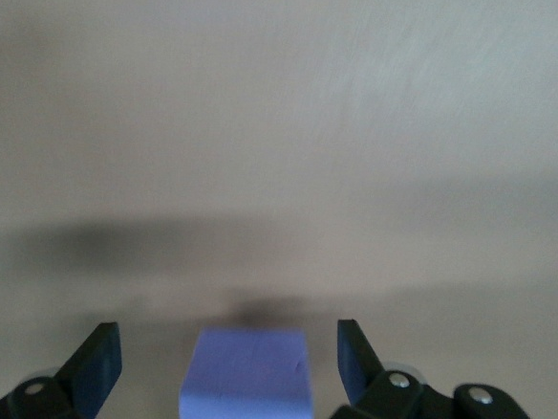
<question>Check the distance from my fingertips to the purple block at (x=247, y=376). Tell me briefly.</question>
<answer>From the end effector fingertips to the purple block at (x=247, y=376) it is 22 millimetres.</answer>
